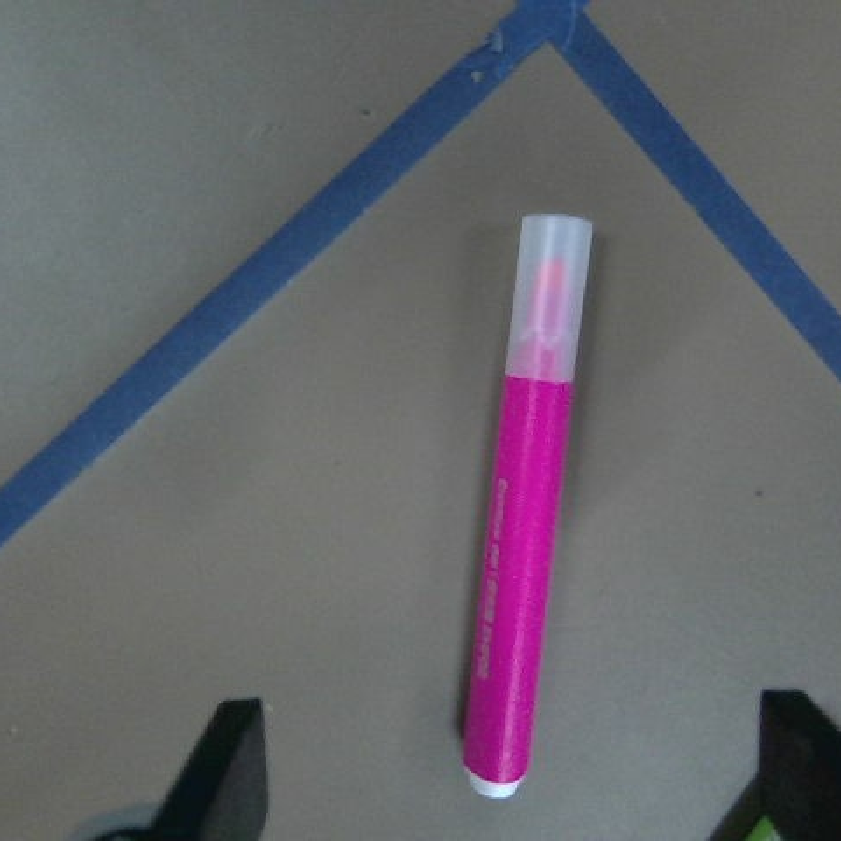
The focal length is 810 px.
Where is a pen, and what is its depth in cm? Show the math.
Location: (522, 598)
Opposite edges: (490, 796), (558, 216)
Size in pixels = sqrt((558 - 490)^2 + (796 - 216)^2) = 584 px
Real size: about 13.4 cm
Distance from the camera = focal length * real size / size in pixels = 810 * 13.4 / 584 = 18.6 cm
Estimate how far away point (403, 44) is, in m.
0.18
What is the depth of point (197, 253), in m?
0.18
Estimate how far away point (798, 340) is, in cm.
18.8
